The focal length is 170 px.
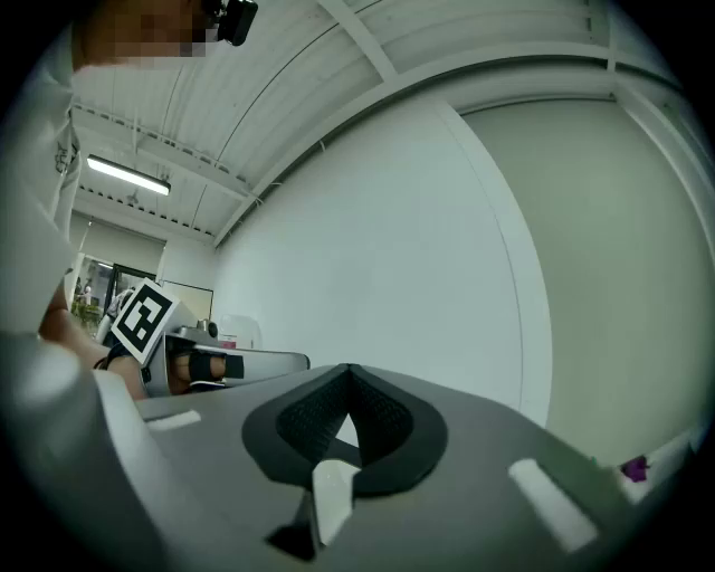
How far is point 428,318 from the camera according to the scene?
1.762 ft

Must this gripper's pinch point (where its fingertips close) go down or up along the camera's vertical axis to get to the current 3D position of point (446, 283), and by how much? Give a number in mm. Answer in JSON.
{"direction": "up", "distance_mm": 54}

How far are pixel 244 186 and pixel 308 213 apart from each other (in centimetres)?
123.5

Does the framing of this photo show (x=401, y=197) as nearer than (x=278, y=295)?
Yes

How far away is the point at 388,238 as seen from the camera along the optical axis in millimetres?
693

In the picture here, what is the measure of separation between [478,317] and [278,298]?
3.746 feet

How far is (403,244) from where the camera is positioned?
64.7cm

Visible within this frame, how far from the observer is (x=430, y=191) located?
61.6 centimetres

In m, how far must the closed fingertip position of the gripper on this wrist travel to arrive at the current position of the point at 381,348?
0.550

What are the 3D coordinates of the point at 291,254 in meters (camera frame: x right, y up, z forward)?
(-0.469, 0.205, 1.126)

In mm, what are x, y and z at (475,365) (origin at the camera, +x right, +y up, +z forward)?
(354, -249, 420)

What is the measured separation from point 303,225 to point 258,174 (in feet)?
3.675

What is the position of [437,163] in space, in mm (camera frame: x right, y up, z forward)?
(353, 534, 618)

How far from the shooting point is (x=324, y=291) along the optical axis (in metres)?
0.856

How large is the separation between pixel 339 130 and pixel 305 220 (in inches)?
34.82

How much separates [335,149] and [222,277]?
2456mm

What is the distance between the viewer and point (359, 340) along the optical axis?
0.678 meters

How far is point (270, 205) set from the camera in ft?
5.255

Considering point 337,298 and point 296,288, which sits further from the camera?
point 296,288

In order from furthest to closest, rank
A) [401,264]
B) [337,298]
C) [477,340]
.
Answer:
1. [337,298]
2. [401,264]
3. [477,340]

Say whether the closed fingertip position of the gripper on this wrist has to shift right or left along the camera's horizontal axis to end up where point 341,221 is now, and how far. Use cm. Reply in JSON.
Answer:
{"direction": "left", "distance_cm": 8.5}

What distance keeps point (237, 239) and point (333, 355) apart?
236.2 cm

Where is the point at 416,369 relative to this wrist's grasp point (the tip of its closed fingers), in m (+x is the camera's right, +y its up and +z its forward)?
(0.205, -0.240, 0.416)

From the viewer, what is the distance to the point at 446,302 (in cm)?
51.4

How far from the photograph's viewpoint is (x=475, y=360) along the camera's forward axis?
16.67 inches

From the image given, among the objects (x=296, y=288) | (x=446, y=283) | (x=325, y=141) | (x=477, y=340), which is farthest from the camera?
(x=325, y=141)

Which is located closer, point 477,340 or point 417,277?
point 477,340
